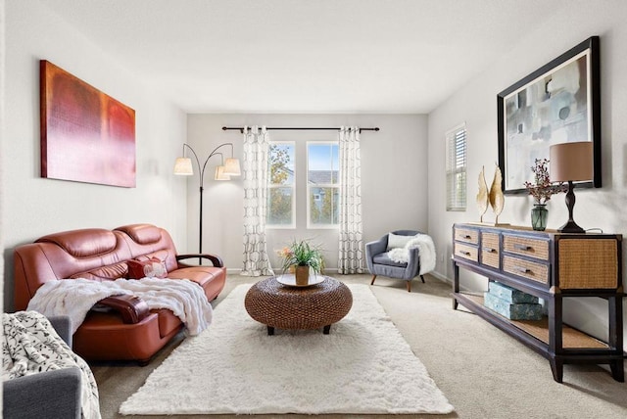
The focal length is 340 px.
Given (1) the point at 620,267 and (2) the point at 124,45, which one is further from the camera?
(2) the point at 124,45

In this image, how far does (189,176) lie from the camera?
5969 millimetres

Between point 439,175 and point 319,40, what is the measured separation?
310cm

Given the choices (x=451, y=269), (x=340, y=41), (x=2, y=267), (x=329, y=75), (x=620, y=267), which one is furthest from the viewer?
(x=451, y=269)

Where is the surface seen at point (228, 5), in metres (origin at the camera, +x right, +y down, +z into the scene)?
(-0.69, -1.67, 2.79)

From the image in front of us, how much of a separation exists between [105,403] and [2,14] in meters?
2.22

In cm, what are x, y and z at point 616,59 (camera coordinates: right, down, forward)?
(214, -106, 240)

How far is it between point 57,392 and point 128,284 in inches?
72.9

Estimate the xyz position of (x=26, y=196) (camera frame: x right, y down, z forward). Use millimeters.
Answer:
(-2233, -103, 2658)

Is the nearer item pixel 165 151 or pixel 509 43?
pixel 509 43

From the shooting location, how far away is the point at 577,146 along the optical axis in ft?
7.68

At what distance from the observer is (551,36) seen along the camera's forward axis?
300 centimetres

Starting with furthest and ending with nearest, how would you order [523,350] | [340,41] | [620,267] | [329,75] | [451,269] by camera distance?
[451,269], [329,75], [340,41], [523,350], [620,267]

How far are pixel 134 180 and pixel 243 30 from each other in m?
2.29

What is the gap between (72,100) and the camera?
10.1 feet

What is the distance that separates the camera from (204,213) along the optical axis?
5910mm

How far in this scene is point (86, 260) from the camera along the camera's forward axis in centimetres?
294

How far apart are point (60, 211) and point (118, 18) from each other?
177cm

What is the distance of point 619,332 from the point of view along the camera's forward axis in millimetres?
2211

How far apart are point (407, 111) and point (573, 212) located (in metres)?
3.50

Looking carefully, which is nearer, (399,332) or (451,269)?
(399,332)

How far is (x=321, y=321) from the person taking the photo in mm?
2791

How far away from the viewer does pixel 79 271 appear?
2.81m
